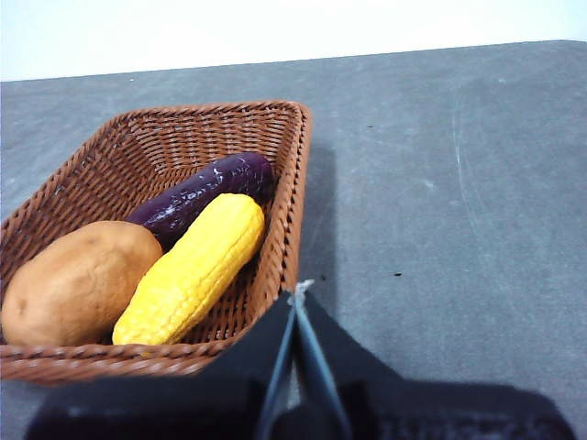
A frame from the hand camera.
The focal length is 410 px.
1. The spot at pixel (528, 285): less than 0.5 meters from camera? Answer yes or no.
Yes
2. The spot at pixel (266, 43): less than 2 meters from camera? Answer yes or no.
Yes
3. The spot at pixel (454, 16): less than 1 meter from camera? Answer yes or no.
Yes
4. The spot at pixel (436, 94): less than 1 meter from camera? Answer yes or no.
Yes
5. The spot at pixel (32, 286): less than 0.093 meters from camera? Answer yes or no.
No
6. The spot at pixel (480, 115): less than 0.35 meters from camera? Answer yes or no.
No
